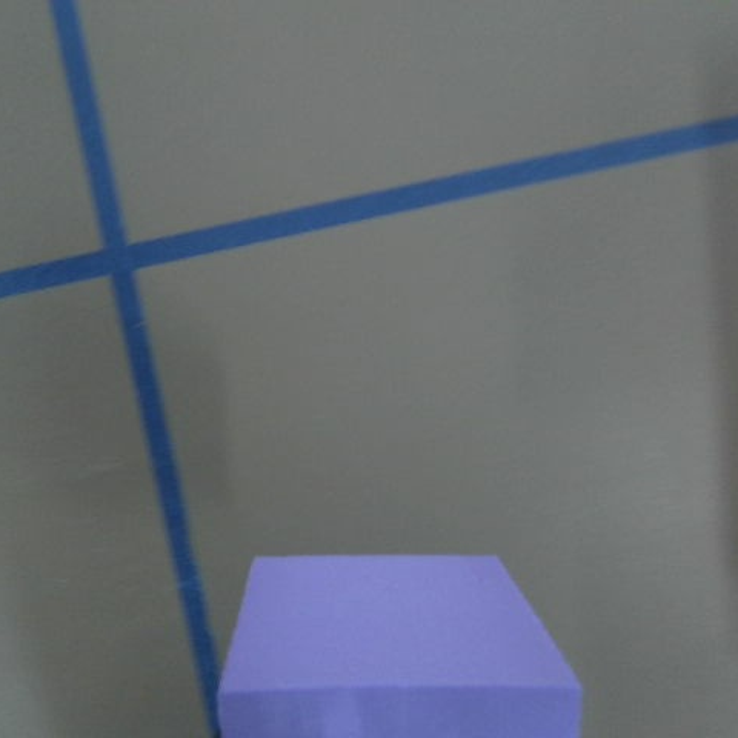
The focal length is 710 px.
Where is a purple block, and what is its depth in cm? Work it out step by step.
Pixel: (355, 646)
Opposite edges: (231, 647), (554, 647)
Apparent span = 554 - 231 = 323 px
Actual span ~ 6.9 cm
Depth = focal length * actual span / apparent span = 710 * 6.9 / 323 = 15.2 cm
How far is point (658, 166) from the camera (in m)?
0.289
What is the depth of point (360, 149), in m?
0.285
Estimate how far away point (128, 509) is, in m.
0.299
